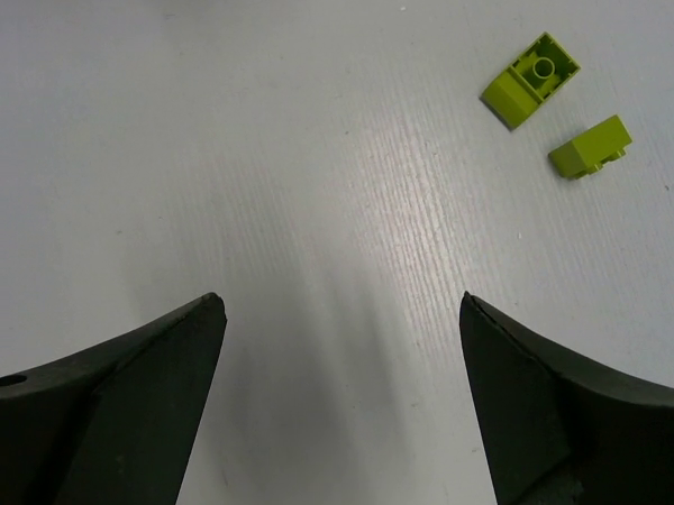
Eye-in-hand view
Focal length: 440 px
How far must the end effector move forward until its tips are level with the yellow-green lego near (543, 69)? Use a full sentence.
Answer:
Along the tool axis, the yellow-green lego near (543, 69) sits beyond the tool tip by 18 cm.
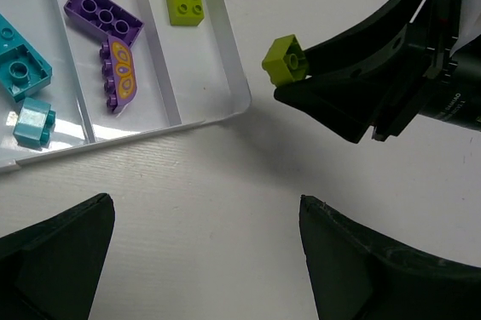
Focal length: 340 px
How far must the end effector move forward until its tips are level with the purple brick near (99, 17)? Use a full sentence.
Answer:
Along the tool axis, the purple brick near (99, 17) sits beyond the tool tip by 21 cm.
